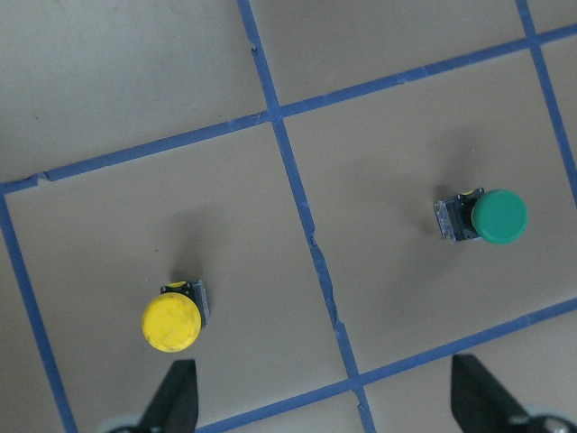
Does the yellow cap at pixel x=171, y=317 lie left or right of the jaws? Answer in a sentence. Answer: Horizontally, the yellow cap at pixel x=171, y=317 is offset from the gripper to the left.
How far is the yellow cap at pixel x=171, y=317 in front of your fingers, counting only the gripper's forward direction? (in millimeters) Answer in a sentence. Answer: Moving straight along its axis, the tool tip reaches the level of the yellow cap at pixel x=171, y=317 after 115 mm.
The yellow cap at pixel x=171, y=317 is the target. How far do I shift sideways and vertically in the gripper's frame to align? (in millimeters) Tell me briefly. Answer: You'd move 91 mm to the left and 22 mm down.
